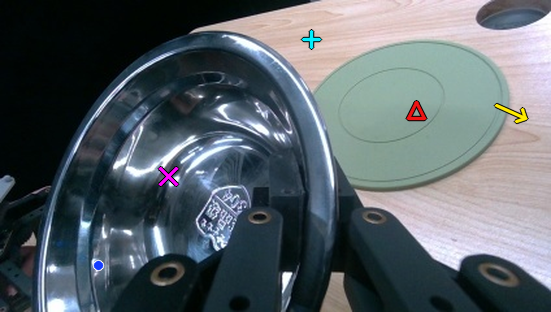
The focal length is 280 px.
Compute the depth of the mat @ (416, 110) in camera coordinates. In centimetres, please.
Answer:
22.2 centimetres
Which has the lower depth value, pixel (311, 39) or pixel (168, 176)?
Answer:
pixel (168, 176)
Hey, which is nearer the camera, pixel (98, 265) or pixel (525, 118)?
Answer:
pixel (98, 265)
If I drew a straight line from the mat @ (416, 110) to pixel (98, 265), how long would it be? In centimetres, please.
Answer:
23.0 centimetres
